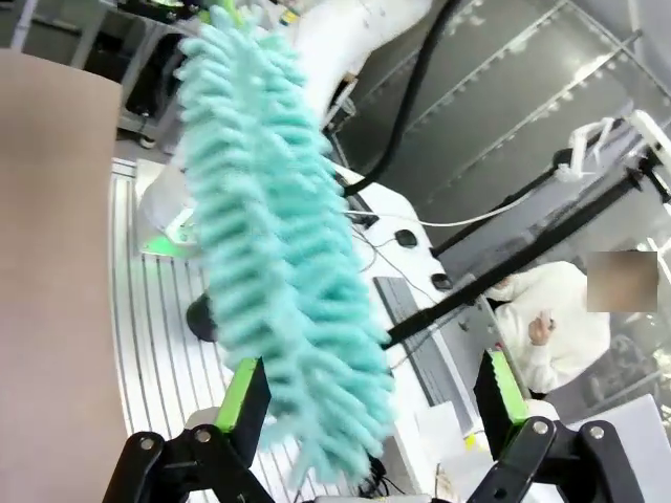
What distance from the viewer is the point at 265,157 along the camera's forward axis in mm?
179

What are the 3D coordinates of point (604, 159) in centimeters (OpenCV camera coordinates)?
(87.9, -31.9, 99.6)

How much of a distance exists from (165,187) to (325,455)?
627 millimetres

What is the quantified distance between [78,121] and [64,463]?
515 millimetres

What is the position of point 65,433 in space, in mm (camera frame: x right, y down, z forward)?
(-275, 180, 288)

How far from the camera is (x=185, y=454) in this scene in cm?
9.1

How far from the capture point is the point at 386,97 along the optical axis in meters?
3.09

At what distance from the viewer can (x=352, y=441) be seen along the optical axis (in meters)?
0.16

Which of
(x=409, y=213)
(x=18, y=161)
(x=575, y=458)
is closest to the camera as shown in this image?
(x=575, y=458)

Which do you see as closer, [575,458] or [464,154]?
[575,458]

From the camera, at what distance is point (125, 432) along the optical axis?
338 millimetres

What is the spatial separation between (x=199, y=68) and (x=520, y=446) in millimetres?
217

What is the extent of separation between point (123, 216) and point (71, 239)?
0.25 m

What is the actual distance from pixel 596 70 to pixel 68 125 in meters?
2.89

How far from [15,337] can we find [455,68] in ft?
10.27

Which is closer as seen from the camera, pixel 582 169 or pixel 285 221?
pixel 285 221

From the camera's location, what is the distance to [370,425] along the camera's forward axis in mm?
161

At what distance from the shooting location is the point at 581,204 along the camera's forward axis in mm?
2106

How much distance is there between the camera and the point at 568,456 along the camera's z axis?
0.08 meters

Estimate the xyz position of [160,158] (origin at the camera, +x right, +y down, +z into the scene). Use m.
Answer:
(-0.992, -0.560, 1.959)

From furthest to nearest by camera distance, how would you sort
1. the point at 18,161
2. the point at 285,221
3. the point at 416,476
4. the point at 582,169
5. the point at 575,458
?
the point at 582,169, the point at 416,476, the point at 18,161, the point at 285,221, the point at 575,458

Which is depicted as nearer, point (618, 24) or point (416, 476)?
point (416, 476)

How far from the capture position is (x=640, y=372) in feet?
5.98
